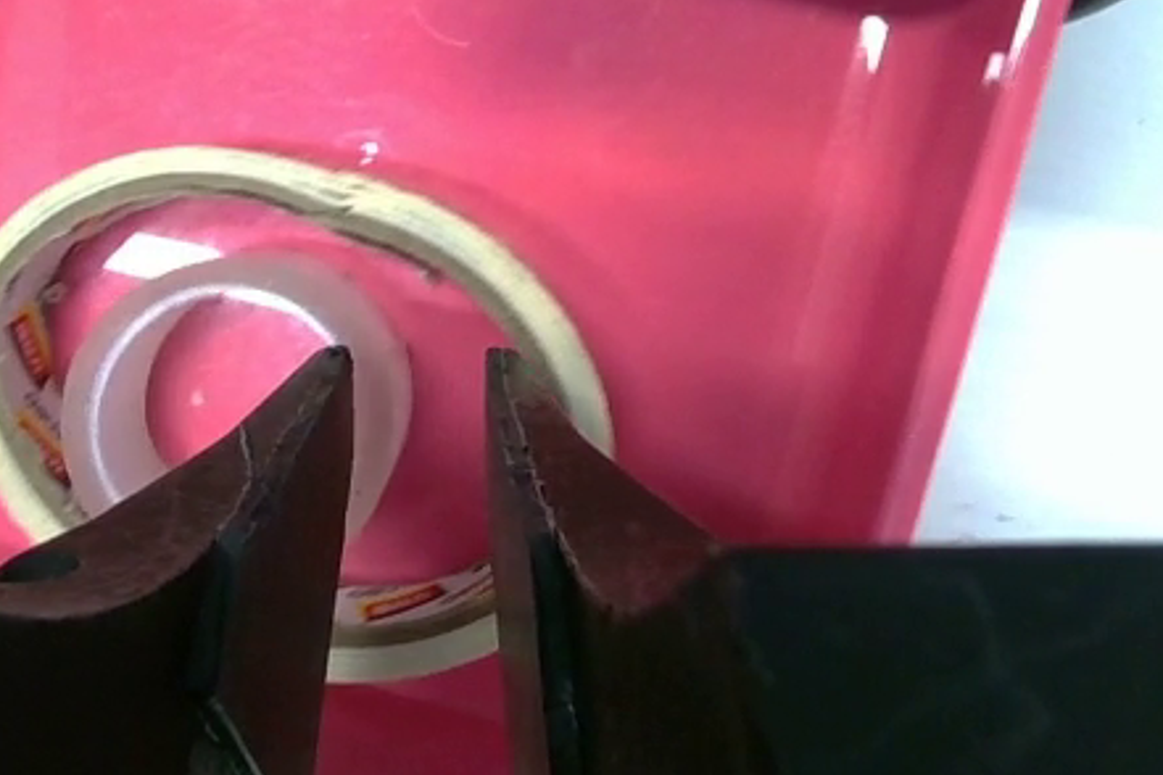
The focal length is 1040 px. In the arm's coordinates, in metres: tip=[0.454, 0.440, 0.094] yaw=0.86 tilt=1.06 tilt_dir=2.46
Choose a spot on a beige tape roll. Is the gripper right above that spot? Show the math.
Beige tape roll: pixel (396, 631)
Going straight down, the gripper lands at: (422, 376)
Error right in the picture ≈ -0.004 m
Error up in the picture ≈ -0.039 m
Picture right, in the arm's axes = (cos(yaw), sin(yaw)) = (cos(0.86), sin(0.86)) = (0.652, 0.758)
Picture up, in the arm's axes = (-sin(yaw), cos(yaw)) = (-0.758, 0.652)
Move = error right · picture right + error up · picture up = -0.004 · (0.652, 0.758) + (-0.039) · (-0.758, 0.652) = (0.027, -0.028) m
New position = tip + move = (0.454, 0.440) + (0.027, -0.028) = (0.481, 0.412) m
Length of the move = √(0.027² + (-0.028)²) = 0.039 m
Lined up (within 0.02 m)? 0.039 ≥ 0.02, so no
